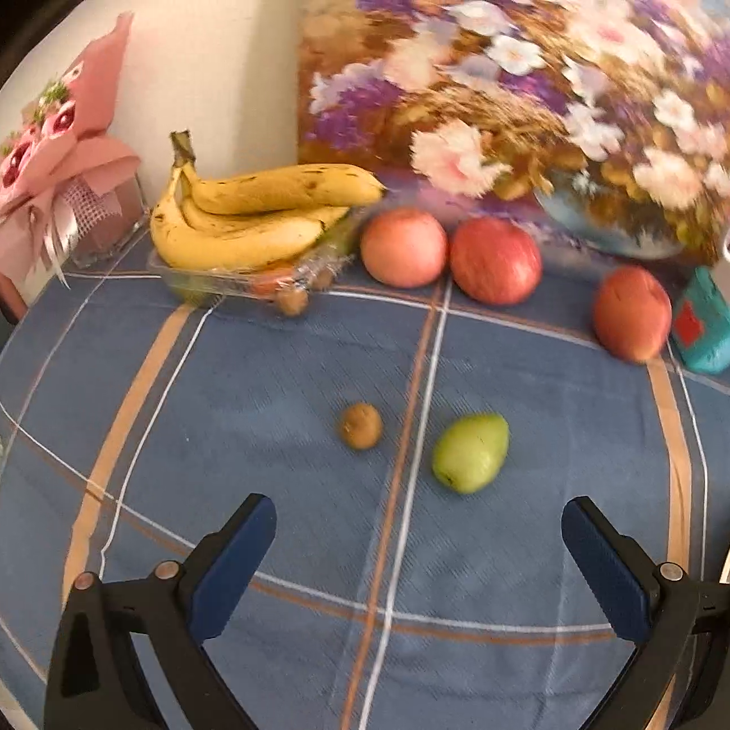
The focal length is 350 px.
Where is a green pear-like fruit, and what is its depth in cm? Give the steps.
Pixel: (470, 452)
Edge pixels: (451, 489), (489, 412)
Size in pixels = √((489 − 451)² + (489 − 412)²) = 86 px
Actual size ≈ 4.9 cm
Depth = focal length × actual size / size in pixels = 350 × 4.9 / 86 = 19.9 cm
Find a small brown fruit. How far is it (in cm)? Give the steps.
Pixel: (360, 426)
Edge pixels: (353, 404), (367, 448)
Size in pixels = √((367 − 353)² + (448 − 404)²) = 46 px
Actual size ≈ 2.8 cm
Depth = focal length × actual size / size in pixels = 350 × 2.8 / 46 = 21.3 cm
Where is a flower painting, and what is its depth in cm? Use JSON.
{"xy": [550, 112], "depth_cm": 19.8}
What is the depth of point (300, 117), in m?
0.230
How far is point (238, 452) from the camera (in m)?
0.201
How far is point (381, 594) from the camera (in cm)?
16.7
